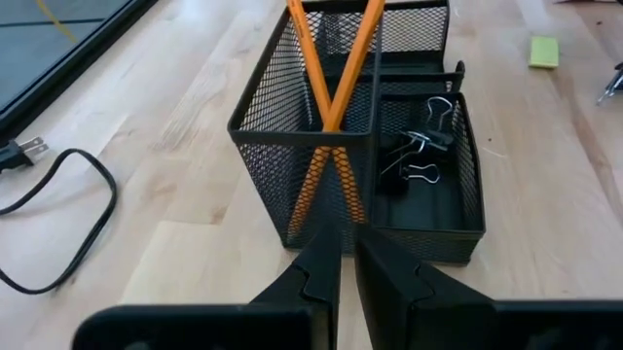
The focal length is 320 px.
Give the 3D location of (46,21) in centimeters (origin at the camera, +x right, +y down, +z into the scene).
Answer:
(-235.4, -138.1, 274.7)

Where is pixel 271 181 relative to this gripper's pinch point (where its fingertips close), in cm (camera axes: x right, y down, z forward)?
(-3.0, -1.8, 3.3)

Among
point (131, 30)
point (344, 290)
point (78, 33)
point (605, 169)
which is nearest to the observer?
point (344, 290)

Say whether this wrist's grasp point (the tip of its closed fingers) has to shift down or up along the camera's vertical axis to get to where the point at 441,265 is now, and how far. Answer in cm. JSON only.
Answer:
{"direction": "down", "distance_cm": 2.9}

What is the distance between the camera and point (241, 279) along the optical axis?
7.33 inches

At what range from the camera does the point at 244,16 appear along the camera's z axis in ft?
1.32

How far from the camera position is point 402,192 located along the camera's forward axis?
0.20 metres

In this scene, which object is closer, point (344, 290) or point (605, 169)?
point (344, 290)

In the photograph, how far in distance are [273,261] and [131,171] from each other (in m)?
0.15

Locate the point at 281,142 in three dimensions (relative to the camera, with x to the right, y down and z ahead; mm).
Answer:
(-12, -14, 119)

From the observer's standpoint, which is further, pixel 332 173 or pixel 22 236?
pixel 22 236

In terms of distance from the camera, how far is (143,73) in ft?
1.15

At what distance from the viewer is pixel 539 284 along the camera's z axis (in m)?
0.16

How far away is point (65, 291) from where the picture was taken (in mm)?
198

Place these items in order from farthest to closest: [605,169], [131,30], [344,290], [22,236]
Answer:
[131,30]
[22,236]
[605,169]
[344,290]

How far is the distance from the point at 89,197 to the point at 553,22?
43.8 cm

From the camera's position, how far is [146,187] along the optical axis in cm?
24.3

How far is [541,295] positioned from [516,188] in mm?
66

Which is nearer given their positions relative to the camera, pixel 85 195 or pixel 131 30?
pixel 85 195

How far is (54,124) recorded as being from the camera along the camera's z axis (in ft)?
1.03

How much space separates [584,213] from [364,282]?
16.7 centimetres

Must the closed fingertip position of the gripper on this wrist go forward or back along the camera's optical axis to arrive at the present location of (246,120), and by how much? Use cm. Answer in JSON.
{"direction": "forward", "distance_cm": 1.9}

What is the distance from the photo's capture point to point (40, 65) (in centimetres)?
220.4

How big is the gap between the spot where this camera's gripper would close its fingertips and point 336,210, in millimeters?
45

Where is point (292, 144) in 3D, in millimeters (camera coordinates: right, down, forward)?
(-8, -13, 120)

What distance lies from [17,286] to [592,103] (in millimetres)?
410

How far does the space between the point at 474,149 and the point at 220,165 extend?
0.18 metres
